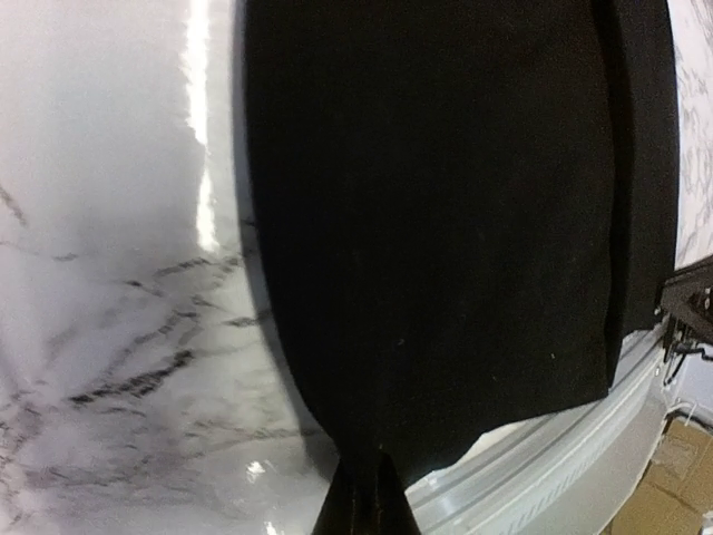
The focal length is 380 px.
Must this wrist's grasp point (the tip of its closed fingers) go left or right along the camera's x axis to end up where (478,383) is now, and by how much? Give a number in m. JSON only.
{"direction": "right", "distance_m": 0.038}

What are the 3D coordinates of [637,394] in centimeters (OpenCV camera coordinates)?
(25.8, 11.2, 27.7)

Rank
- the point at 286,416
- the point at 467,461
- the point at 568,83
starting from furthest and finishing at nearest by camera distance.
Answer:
the point at 467,461 → the point at 568,83 → the point at 286,416

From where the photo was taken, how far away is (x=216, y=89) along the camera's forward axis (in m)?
0.063

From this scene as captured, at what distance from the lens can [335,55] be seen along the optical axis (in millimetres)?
68

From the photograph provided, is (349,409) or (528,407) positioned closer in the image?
(349,409)

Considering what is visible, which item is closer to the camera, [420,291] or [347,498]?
[347,498]

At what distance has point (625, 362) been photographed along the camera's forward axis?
0.223 meters

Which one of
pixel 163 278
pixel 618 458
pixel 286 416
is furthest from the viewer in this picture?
pixel 618 458

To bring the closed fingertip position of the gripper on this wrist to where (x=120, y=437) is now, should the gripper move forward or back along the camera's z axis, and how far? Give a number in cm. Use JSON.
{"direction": "back", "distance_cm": 2.5}

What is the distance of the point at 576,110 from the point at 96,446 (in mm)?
183

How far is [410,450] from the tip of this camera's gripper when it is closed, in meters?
0.023

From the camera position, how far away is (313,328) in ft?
0.275

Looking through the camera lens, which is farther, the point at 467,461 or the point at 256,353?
the point at 467,461

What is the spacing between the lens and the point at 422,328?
98 mm

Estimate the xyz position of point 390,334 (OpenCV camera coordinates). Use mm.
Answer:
(7, 15, 92)

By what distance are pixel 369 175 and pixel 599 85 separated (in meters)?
0.129

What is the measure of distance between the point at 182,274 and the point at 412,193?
0.177 ft

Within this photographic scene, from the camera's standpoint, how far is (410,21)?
0.242 ft

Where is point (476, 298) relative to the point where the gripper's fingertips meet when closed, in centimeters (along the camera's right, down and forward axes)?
(3.2, -4.6, 1.4)

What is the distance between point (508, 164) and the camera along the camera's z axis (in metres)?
0.101

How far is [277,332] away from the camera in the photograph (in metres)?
0.082

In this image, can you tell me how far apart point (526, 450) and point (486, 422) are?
5.8 cm

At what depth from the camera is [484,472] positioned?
148mm

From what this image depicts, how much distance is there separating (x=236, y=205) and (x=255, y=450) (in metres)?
0.061

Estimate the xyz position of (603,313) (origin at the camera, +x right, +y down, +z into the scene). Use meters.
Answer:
(0.127, 0.020, 0.171)
